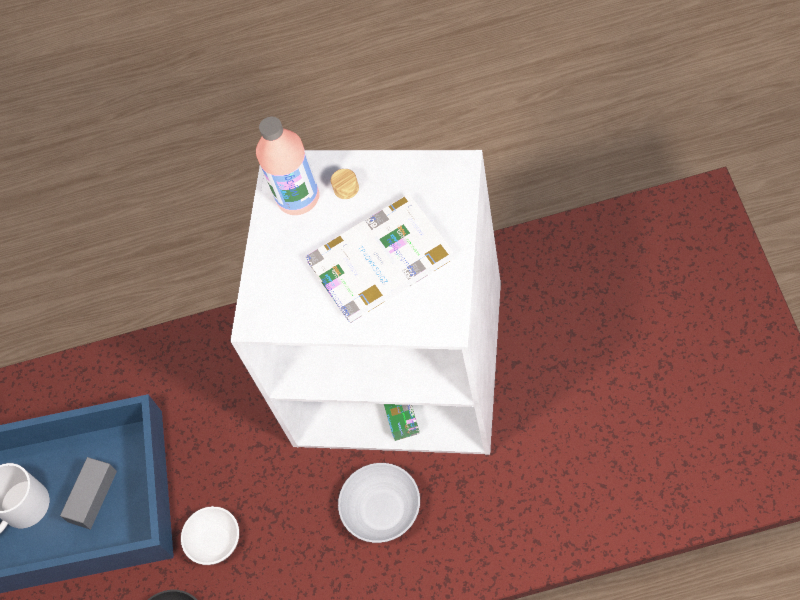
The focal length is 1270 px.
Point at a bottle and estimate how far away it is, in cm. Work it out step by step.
Pixel: (286, 168)
Edge pixels: (264, 174), (306, 157)
Span in pixels = √((306 - 264)² + (174 - 157)²) = 45 px
Real span ≈ 6.3 cm
Distance from the camera = focal length × real span / span in pixels = 1270 × 6.3 / 45 = 177.8 cm
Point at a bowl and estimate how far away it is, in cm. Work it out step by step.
Pixel: (379, 502)
Edge pixels: (338, 502), (419, 502)
Span in pixels = 419 - 338 = 81 px
Real span ≈ 12.9 cm
Distance from the camera = focal length × real span / span in pixels = 1270 × 12.9 / 81 = 202.3 cm
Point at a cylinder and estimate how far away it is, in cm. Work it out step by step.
Pixel: (344, 183)
Edge pixels: (340, 169), (349, 198)
Span in pixels = √((349 - 340)² + (198 - 169)²) = 30 px
Real span ≈ 4.4 cm
Distance from the camera = focal length × real span / span in pixels = 1270 × 4.4 / 30 = 186.3 cm
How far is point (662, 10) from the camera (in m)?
3.535
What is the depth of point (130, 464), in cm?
212.4
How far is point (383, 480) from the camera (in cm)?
204.0
